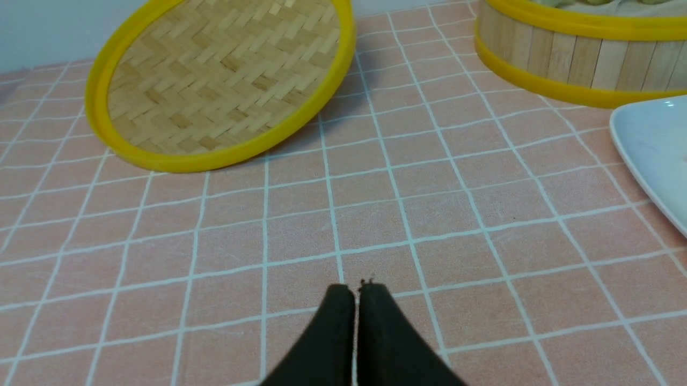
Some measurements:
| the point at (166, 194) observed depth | 38 centimetres. |
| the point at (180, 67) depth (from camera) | 47 centimetres. |
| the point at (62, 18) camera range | 55 centimetres. |
